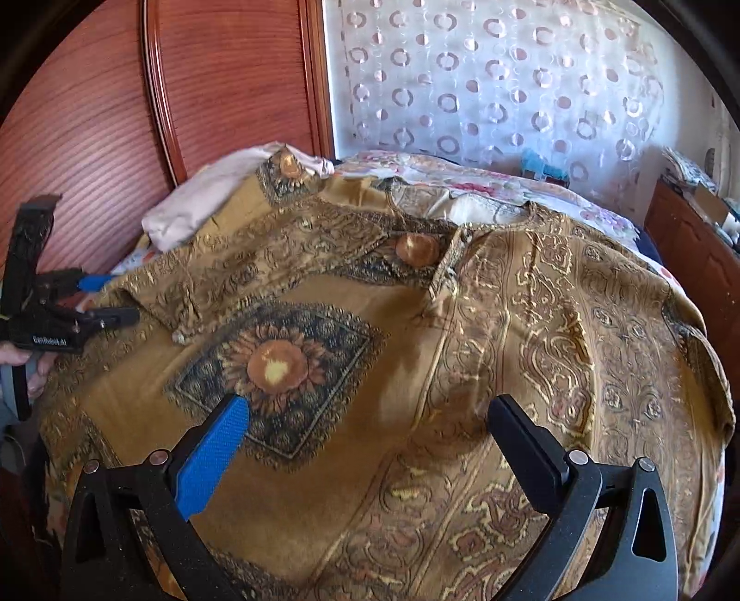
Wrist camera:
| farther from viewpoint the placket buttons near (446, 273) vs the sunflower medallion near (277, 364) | the placket buttons |
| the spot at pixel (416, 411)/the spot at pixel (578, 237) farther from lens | the spot at pixel (578, 237) |
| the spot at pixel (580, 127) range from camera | 1.111 meters |
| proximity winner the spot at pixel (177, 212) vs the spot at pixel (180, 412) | the spot at pixel (180, 412) |
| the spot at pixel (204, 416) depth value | 0.132 meters |
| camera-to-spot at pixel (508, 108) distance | 1.284 meters |
